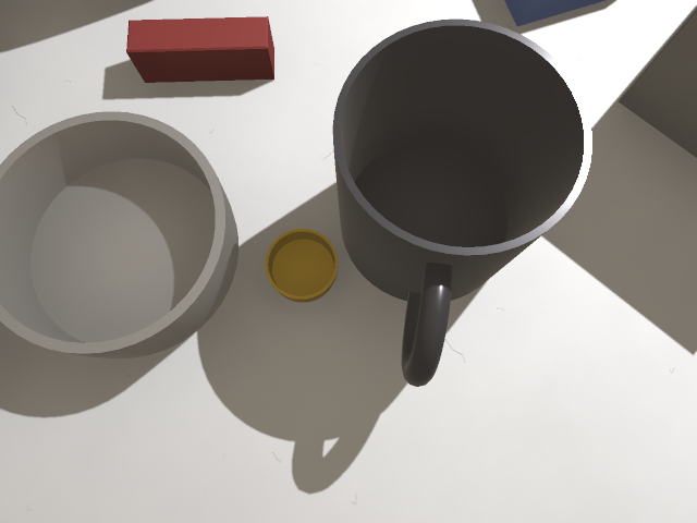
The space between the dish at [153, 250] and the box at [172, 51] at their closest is 3.7 centimeters.
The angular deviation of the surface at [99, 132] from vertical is 1°.
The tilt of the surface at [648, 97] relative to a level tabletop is 90°.
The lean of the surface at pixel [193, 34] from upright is 90°.
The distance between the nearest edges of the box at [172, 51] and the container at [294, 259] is 8.6 centimeters.
